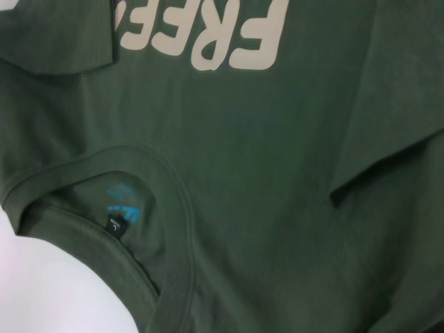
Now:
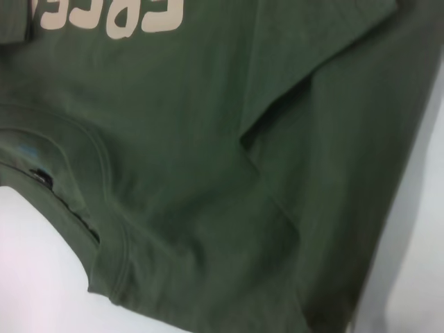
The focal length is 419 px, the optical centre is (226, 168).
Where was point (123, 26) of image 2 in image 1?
[210, 58]
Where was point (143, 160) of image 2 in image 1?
[216, 198]
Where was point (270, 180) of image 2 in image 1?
[362, 244]
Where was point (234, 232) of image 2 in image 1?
[313, 293]
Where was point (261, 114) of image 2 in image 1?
[359, 173]
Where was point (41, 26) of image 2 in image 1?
[121, 45]
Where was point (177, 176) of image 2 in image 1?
[252, 221]
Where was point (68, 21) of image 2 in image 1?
[150, 44]
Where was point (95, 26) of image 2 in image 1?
[179, 53]
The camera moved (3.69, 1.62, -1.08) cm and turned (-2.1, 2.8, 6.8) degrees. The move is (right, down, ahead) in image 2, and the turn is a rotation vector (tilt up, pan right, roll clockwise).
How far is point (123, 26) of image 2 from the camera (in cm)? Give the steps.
In image 1: (210, 58)
Lens distortion: small
With the camera's turn undone = (210, 58) rotated by (2.1, -2.8, -6.8) degrees = (175, 45)
Disparity in x = 175 - 123 = 52 px
Pixels from centre = 175 - 226 = -51 px
Depth = (focal length * move right - pixels from centre * move ahead) / disparity = (419 * 3.69 - (-51) * (-1.08)) / 52 = (1546.11 - 55.08) / 52 = 1491.03 / 52 = 28.7 cm
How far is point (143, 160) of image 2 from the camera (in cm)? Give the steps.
In image 1: (216, 198)
Lens distortion: small
With the camera's turn undone = (216, 198) rotated by (2.1, -2.8, -6.8) degrees = (198, 185)
Disparity in x = 198 - 143 = 55 px
Pixels from centre = 198 - 226 = -28 px
Depth = (focal length * move right - pixels from centre * move ahead) / disparity = (419 * 3.69 - (-28) * (-1.08)) / 55 = (1546.11 - 30.24) / 55 = 1515.87 / 55 = 27.6 cm
